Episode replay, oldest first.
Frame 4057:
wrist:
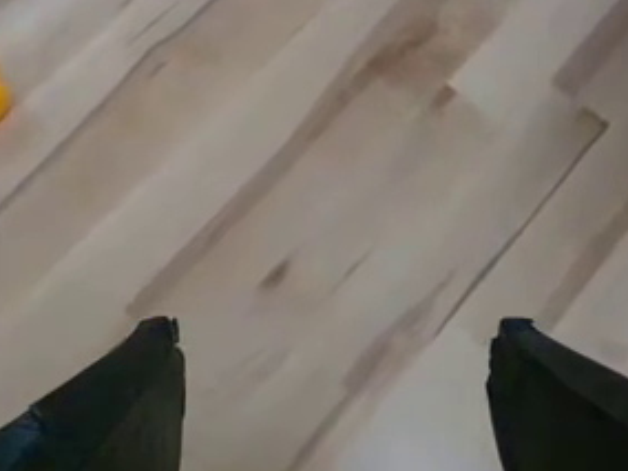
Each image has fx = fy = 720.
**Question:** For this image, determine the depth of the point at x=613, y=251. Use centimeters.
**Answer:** 40.1 cm

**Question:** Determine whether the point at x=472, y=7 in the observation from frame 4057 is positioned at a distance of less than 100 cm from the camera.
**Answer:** Yes

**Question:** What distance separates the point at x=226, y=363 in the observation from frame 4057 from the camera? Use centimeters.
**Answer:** 36.7 cm

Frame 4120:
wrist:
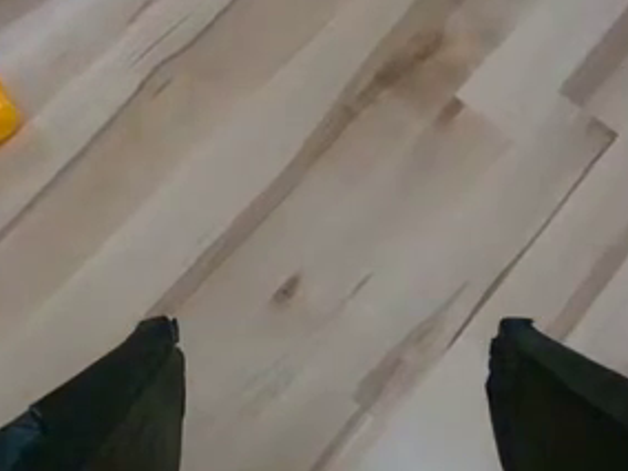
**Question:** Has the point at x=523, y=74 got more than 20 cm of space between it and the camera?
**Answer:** Yes

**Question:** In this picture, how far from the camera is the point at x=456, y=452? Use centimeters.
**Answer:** 36.1 cm

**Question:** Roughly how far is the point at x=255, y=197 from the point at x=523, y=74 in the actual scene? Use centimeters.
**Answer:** 17.8 cm

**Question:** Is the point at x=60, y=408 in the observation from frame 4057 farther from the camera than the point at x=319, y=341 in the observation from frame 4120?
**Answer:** No

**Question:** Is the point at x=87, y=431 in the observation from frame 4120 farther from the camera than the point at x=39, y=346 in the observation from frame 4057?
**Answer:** No

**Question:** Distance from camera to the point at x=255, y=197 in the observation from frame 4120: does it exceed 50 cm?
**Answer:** No

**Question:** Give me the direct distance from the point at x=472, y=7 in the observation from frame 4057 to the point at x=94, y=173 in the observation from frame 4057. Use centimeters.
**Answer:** 25.0 cm

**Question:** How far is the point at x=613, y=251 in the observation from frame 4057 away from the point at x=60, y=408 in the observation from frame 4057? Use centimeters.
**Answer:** 37.8 cm

